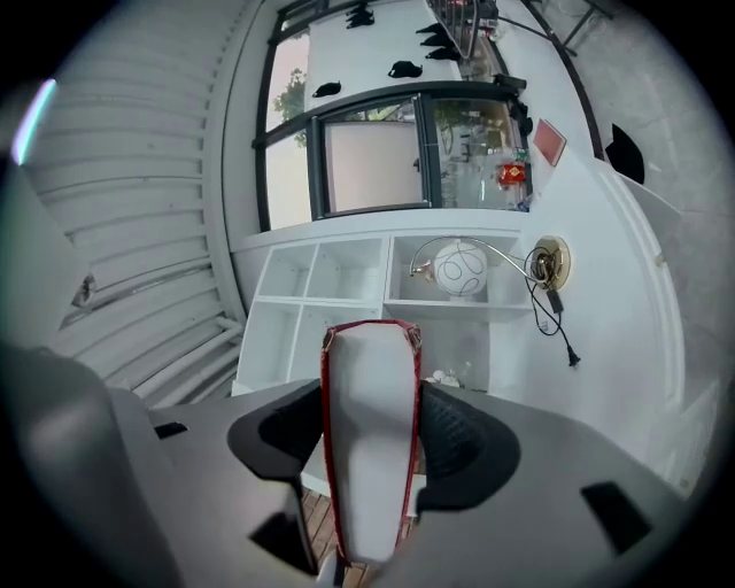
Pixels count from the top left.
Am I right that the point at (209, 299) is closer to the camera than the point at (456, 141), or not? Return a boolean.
false
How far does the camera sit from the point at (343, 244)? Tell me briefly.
Around 76.9 cm.
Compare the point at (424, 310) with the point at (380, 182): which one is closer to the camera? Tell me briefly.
The point at (424, 310).
